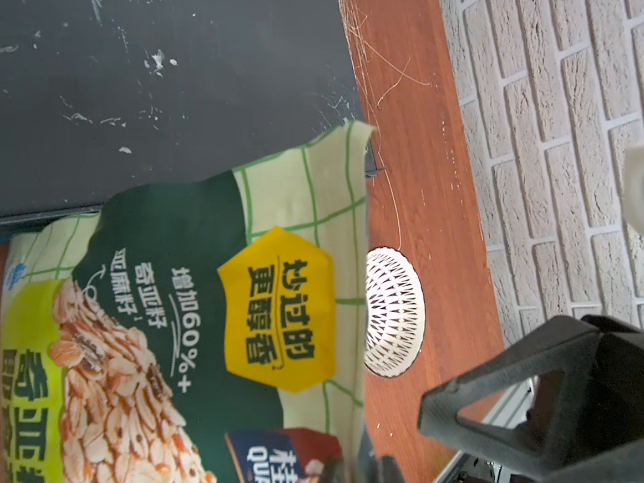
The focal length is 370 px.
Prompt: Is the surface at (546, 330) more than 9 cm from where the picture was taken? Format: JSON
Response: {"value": true}

